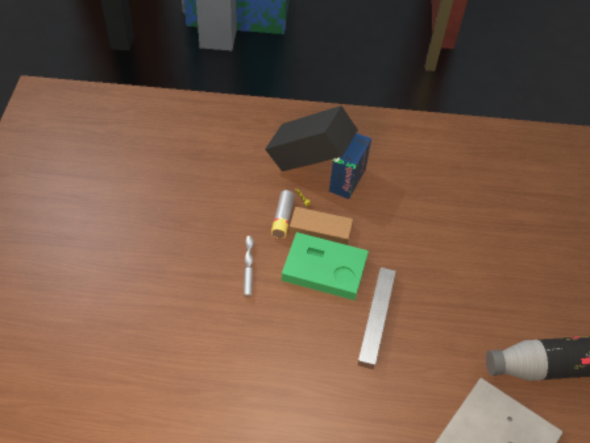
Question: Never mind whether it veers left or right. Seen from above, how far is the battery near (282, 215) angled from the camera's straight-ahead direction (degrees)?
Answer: approximately 6 deg

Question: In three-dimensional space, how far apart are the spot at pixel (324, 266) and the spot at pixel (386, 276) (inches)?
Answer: approximately 3.2 inches

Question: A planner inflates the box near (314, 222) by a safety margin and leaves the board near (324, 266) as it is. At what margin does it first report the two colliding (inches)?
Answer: approximately 0.4 inches

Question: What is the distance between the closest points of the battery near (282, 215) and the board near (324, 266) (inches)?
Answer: approximately 0.5 inches

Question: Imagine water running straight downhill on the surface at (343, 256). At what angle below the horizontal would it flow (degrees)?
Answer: approximately 0 deg

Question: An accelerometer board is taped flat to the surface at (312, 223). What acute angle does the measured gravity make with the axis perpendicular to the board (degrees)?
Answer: approximately 2 deg

